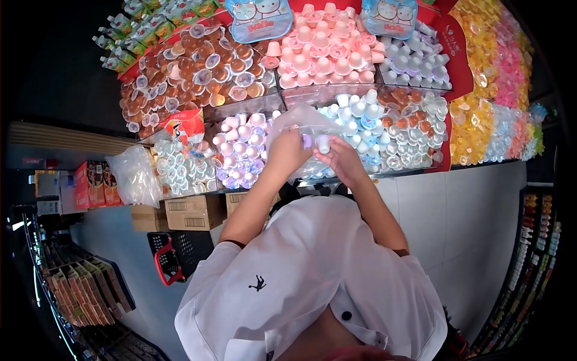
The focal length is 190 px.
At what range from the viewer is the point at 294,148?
41.6 cm

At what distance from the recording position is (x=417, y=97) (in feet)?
1.420

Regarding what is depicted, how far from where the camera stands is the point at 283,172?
41.1 cm

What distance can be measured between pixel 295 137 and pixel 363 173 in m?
0.179

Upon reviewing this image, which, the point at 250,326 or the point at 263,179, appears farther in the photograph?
the point at 263,179

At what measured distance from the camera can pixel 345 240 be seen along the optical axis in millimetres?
304

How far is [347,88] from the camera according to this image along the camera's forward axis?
19.41 inches

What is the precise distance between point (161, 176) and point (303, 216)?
62.1 cm

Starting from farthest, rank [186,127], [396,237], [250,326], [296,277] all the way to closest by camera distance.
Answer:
1. [186,127]
2. [396,237]
3. [296,277]
4. [250,326]

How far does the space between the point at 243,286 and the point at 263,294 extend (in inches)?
1.32

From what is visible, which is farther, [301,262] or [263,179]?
[263,179]

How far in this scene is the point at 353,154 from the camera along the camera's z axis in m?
0.411

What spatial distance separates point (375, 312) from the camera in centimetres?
16.9

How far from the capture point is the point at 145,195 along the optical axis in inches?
24.11

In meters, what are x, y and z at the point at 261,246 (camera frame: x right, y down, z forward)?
(-0.046, 0.124, 0.322)

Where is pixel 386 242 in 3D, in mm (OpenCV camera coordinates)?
(242, 154, 381)

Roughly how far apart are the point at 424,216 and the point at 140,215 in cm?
242.8

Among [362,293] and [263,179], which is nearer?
[362,293]

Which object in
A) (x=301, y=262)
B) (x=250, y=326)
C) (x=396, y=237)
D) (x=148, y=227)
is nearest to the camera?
(x=250, y=326)

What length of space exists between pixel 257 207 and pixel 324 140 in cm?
23.1

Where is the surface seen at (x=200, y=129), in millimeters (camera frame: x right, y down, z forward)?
(-249, -143, 481)

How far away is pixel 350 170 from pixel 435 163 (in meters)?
0.517

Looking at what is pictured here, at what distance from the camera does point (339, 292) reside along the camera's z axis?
0.654ft
